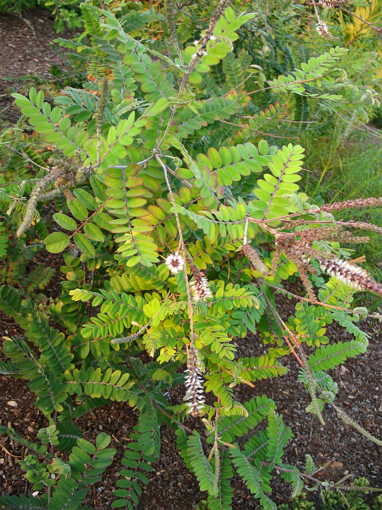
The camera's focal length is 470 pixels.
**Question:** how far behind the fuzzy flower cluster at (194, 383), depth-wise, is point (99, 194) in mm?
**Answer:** Point (99, 194) sits deeper in the scene than the fuzzy flower cluster at (194, 383), by 171 millimetres.

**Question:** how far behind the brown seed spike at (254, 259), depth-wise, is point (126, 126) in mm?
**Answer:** Point (126, 126) sits deeper in the scene than the brown seed spike at (254, 259), by 103 millimetres.

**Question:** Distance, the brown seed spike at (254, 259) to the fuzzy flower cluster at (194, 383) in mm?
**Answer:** Straight-line distance, the brown seed spike at (254, 259) to the fuzzy flower cluster at (194, 383): 194 millimetres.

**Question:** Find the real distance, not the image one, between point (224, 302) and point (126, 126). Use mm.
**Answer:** Point (126, 126) lies at a distance from point (224, 302) of about 373 millimetres.

